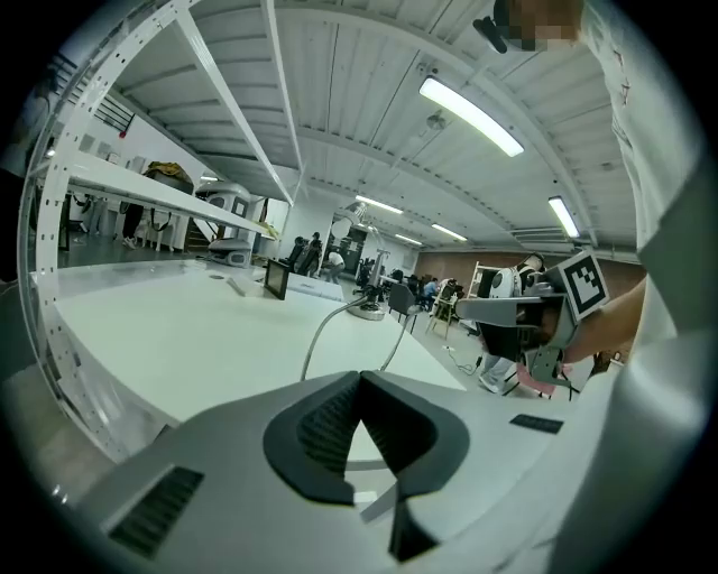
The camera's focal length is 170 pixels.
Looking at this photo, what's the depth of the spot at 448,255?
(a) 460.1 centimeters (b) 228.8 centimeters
a
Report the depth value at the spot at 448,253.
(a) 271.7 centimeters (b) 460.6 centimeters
b
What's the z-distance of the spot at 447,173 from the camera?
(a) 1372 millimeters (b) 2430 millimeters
b
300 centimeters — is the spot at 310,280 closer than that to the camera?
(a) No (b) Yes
b
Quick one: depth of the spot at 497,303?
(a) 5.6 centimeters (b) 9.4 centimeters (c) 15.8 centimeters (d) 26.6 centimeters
c
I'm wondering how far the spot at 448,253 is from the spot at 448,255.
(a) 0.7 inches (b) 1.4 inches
b
